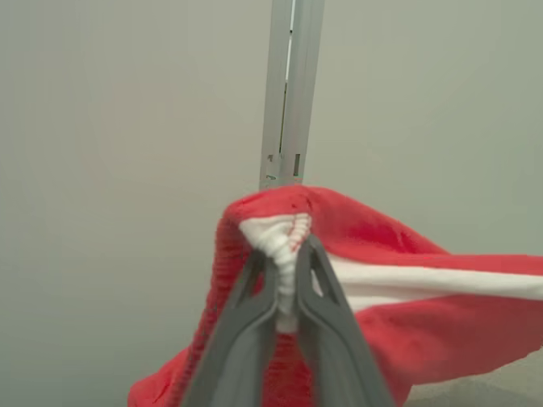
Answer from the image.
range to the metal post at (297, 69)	57.6 cm.
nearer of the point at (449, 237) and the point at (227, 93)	The point at (227, 93).
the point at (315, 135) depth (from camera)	62.3 cm.
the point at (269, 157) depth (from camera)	59.8 cm.
